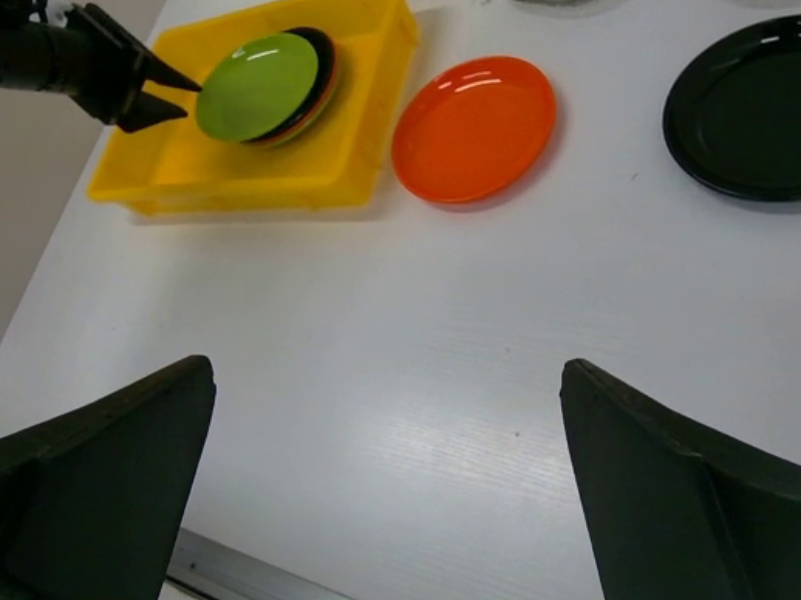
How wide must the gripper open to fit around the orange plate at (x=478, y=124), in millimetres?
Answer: About 151 mm.
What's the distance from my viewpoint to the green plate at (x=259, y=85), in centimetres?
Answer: About 67.3 cm.
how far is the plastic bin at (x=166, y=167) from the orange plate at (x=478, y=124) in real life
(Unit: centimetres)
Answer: About 41.5 cm.
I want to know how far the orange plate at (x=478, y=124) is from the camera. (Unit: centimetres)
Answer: About 53.7 cm.
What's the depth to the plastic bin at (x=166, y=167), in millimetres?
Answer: About 743 mm.
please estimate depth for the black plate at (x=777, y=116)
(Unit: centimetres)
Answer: About 41.6 cm.
